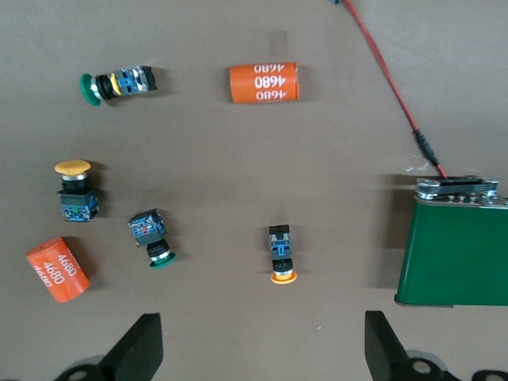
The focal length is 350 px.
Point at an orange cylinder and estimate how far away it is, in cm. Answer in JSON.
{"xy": [52, 260], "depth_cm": 46.5}
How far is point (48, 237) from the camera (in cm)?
49.8
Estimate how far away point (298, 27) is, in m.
0.420
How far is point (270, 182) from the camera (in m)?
0.484
